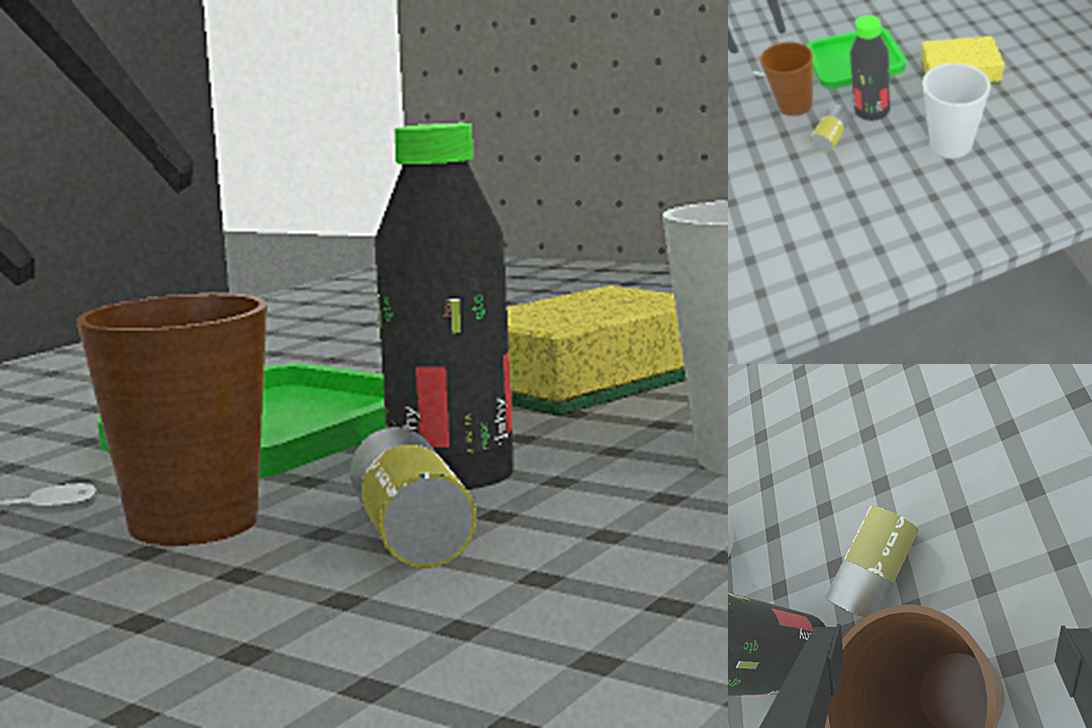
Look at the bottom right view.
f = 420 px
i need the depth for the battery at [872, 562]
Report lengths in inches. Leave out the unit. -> 9.2
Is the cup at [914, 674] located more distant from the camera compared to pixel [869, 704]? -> yes
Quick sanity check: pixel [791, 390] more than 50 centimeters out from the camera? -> no
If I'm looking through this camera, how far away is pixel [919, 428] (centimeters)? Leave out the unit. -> 28.9
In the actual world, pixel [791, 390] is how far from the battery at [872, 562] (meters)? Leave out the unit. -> 0.197
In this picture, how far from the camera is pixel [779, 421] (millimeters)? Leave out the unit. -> 342
